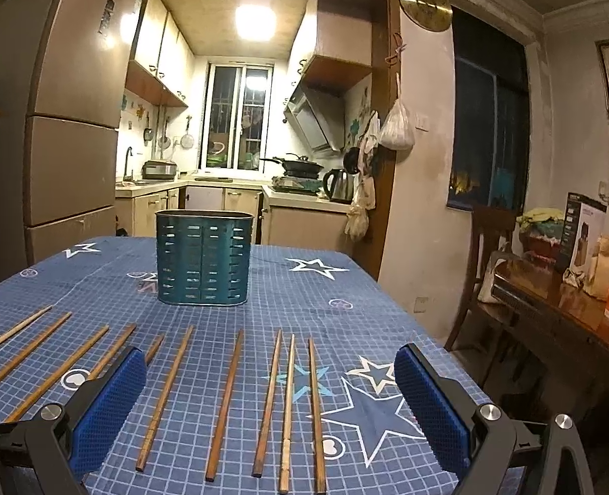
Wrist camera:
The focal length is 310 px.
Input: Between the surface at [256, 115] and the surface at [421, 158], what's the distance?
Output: 2.56 m.
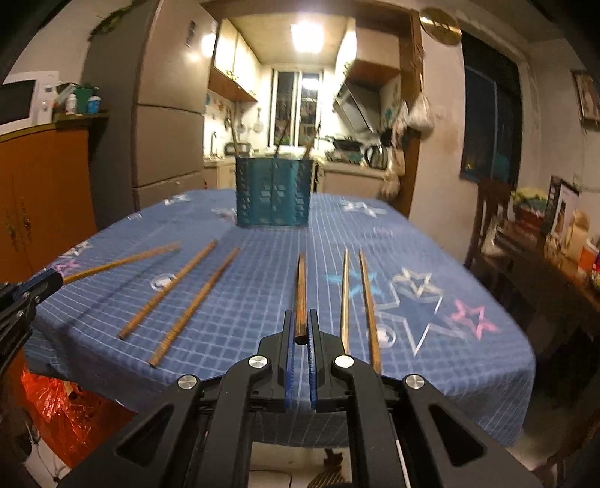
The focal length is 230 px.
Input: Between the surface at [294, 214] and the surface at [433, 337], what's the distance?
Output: 0.33 m.
